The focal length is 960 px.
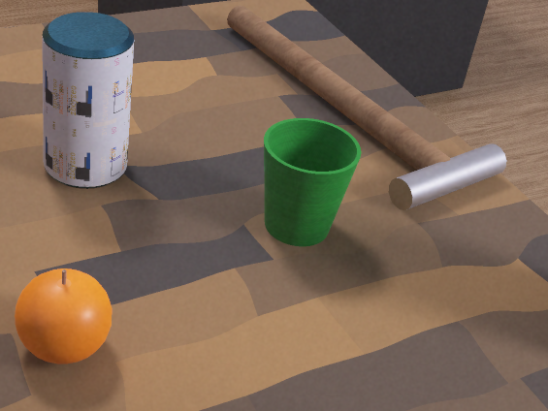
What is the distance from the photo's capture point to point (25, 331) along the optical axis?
569mm

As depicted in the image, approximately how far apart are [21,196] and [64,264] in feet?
0.276

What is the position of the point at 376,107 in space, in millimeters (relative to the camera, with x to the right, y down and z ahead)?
(90, -86, 847)

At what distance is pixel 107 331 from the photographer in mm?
587

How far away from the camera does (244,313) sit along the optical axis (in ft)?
2.152

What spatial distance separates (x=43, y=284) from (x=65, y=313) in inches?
0.99

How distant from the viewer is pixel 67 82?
67.9 centimetres

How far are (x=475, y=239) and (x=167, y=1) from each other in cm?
134.3

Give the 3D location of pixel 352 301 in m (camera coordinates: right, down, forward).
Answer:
(0.055, 0.068, 0.681)

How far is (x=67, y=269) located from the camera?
1.936ft

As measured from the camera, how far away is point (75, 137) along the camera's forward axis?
0.705 meters

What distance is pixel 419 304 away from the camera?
2.258 feet

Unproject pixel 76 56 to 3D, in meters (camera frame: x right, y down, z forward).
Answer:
(-0.138, -0.104, 0.665)

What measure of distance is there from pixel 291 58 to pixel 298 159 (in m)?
0.200

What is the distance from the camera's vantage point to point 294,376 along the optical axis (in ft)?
2.024

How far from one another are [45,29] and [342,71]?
346 millimetres

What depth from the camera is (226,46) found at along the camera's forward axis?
3.122 feet
